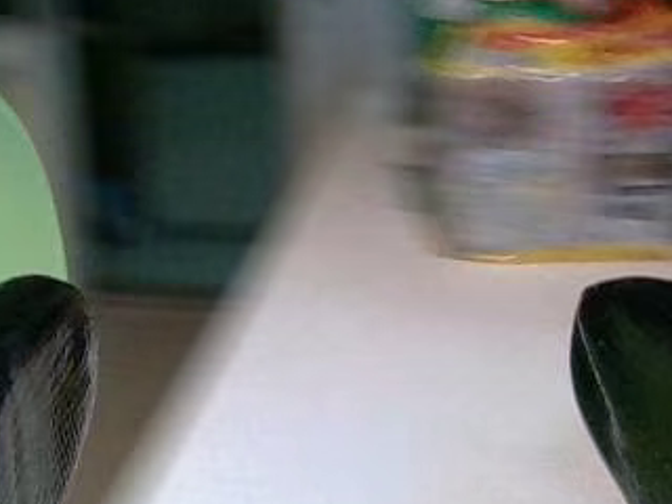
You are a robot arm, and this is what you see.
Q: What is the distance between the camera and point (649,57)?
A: 46.1 centimetres.
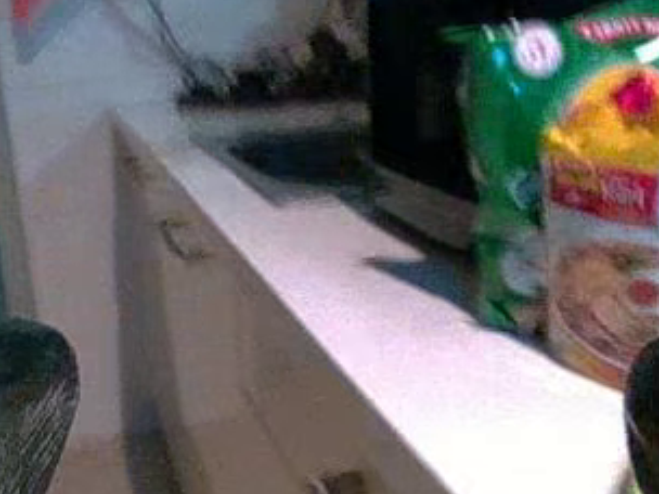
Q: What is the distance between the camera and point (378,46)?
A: 75.6 centimetres.
